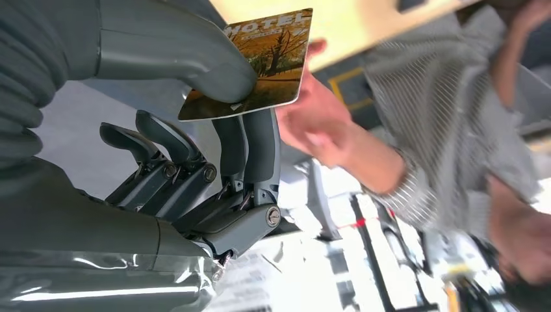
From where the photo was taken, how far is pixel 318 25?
0.442 metres

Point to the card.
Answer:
(260, 62)
